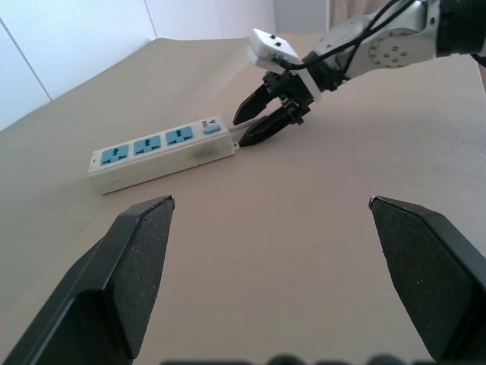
Please state where the power strip is relative to the camera as three numbers (x, y, z) in meters, using axes x right, y down, z forward.
[-0.138, -0.023, 0.352]
Where is the small blue switch located with respect to the camera? Answer as x, y, z in meters, with axes x right, y down, z forward.
[-0.036, -0.067, 0.370]
